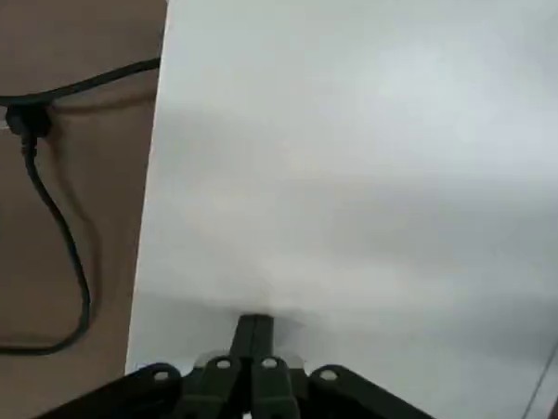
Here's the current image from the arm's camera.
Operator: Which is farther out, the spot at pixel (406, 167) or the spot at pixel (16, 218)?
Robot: spot at pixel (16, 218)
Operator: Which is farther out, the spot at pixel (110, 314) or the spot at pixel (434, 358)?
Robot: spot at pixel (110, 314)
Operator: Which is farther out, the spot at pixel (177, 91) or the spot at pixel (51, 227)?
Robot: spot at pixel (51, 227)
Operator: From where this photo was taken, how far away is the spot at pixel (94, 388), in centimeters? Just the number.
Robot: 39.6
